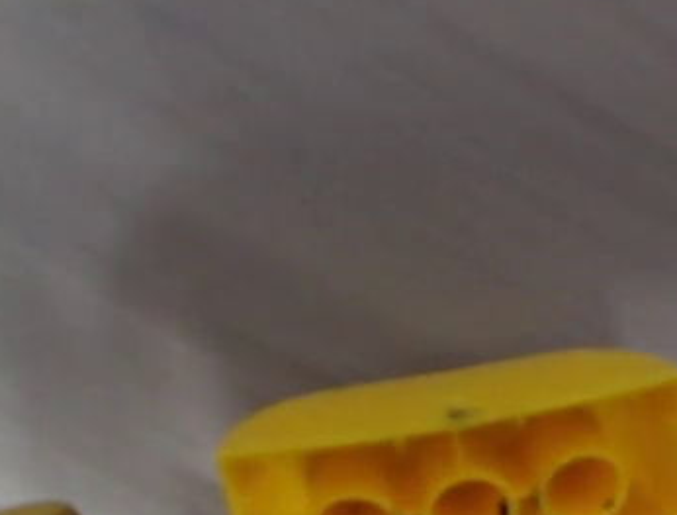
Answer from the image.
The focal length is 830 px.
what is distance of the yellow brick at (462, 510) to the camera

0.11 m

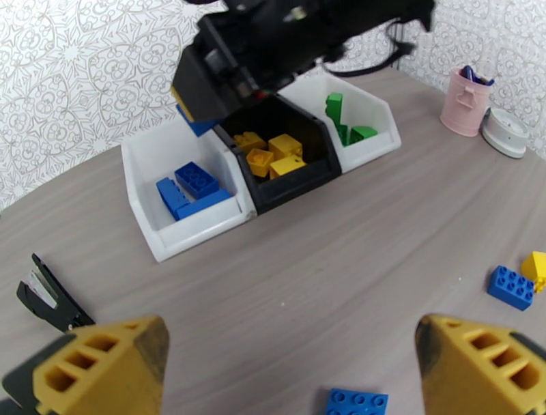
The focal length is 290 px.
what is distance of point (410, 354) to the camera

0.21 m

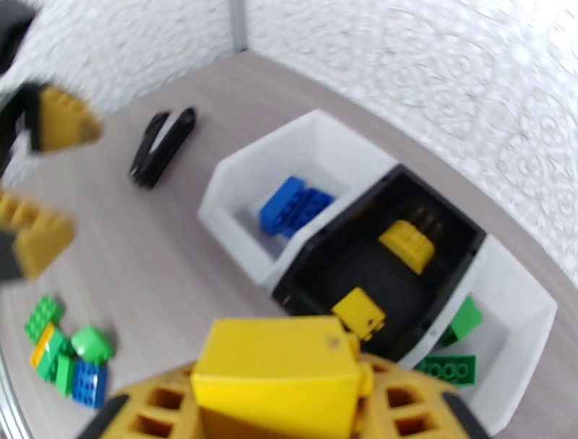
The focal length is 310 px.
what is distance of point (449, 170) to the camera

0.40 m

